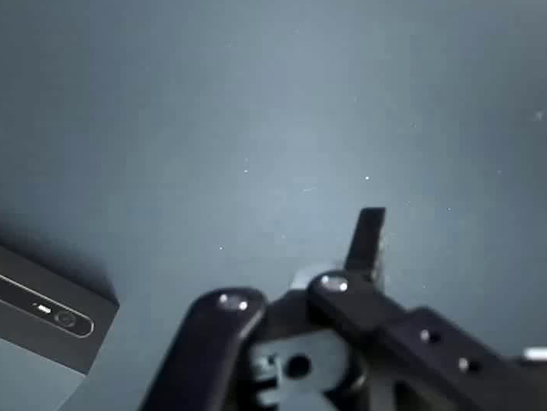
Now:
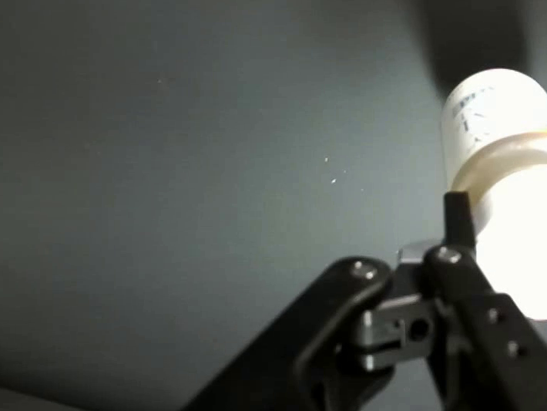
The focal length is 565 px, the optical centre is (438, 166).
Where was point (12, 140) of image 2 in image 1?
[70, 105]
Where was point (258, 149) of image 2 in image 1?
[211, 145]
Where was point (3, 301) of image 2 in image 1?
[19, 190]
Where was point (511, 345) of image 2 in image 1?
on the gripper
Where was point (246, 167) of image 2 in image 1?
[200, 152]
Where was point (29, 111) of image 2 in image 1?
[88, 93]
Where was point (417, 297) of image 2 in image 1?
on the gripper
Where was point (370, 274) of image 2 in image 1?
on the gripper
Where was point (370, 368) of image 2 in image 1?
on the gripper
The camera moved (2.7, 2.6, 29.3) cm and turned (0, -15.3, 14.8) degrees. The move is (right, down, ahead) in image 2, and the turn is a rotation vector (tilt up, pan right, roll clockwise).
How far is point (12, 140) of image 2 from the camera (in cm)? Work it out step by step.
Match in image 1: (70, 105)
Lens distortion: small
With the camera's turn undone = (70, 105) rotated by (0, 15.3, -14.8) degrees = (253, 179)
Shift in x = 253 − 12 = 241 px
Pixels from centre = 253 − 438 = -185 px
Depth = (focal length × move right − pixels from centre × move ahead) / shift = (565 × 2.7 − (-185) × 29.3) / 241 = (1525.5 − (-5420.5)) / 241 = 6946 / 241 = 28.8 cm
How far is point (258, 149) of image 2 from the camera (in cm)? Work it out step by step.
Match in image 1: (211, 145)
Lens distortion: small
With the camera's turn undone = (211, 145) rotated by (0, 15.3, -14.8) degrees = (373, 183)
Shift in x = 373 − 258 = 115 px
Pixels from centre = 373 − 438 = -65 px
Depth = (focal length × move right − pixels from centre × move ahead) / shift = (565 × 2.7 − (-65) × 29.3) / 115 = (1525.5 − (-1904.5)) / 115 = 3430 / 115 = 29.8 cm
